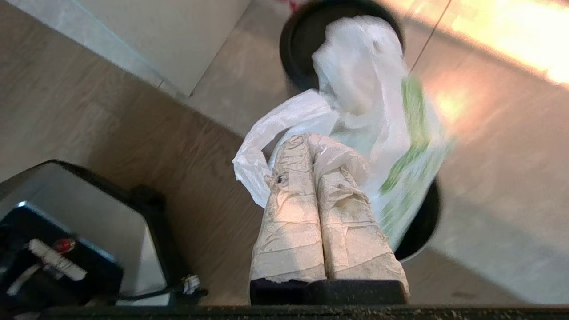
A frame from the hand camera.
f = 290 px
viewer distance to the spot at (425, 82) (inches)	30.7
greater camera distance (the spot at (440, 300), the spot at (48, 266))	spot at (440, 300)
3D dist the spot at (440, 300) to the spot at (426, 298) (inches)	1.2
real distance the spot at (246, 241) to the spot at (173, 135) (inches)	14.4
